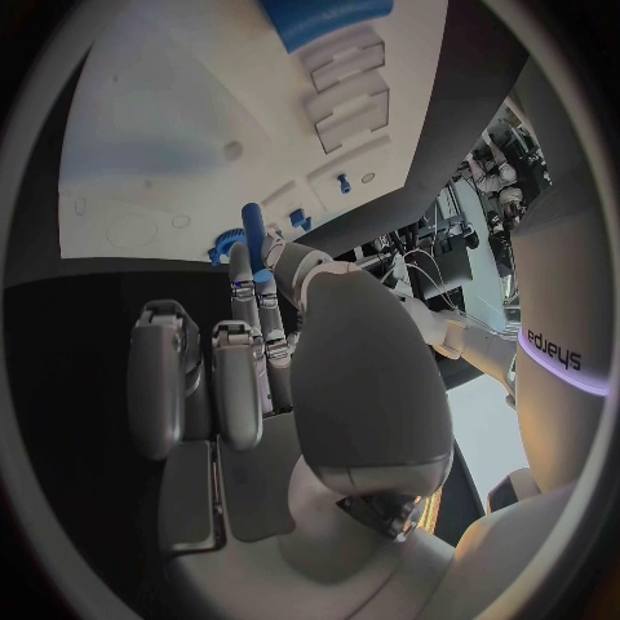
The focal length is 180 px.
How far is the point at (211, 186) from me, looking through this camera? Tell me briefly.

Close to 150mm.

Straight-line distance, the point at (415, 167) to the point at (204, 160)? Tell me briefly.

roughly 332mm

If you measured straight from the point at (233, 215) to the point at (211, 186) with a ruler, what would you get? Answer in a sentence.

My estimate is 63mm.

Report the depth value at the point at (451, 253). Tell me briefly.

1144mm from the camera.

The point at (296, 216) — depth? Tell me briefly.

About 253mm from the camera.

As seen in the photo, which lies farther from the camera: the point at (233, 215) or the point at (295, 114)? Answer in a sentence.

That's the point at (233, 215).

